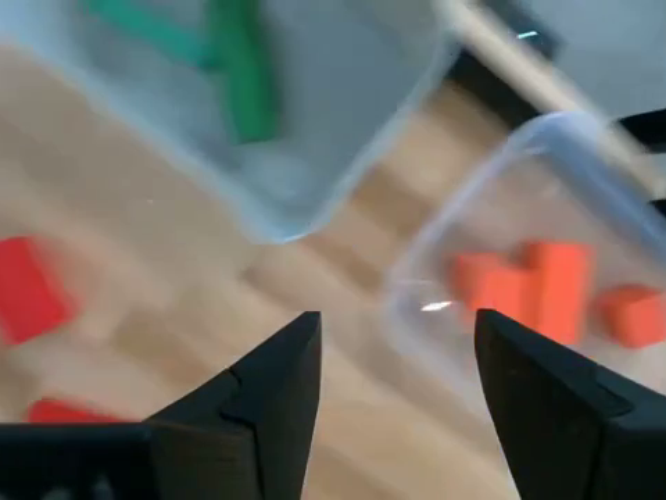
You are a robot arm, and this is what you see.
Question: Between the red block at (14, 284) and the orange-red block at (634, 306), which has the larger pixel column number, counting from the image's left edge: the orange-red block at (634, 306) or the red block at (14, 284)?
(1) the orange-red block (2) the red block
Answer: (1) the orange-red block

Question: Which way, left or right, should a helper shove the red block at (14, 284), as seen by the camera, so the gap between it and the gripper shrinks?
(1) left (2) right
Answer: (2) right

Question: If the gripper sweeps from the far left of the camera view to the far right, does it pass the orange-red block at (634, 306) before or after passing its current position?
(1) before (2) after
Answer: (2) after

